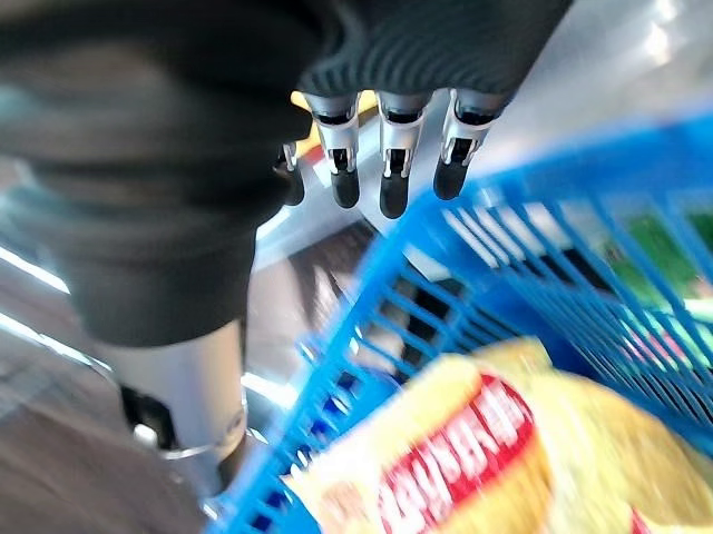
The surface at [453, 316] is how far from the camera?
288 millimeters
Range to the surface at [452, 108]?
130 millimeters
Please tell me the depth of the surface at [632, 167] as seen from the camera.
129 millimeters
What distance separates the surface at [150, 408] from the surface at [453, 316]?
231 millimeters
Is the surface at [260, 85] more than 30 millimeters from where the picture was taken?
Yes
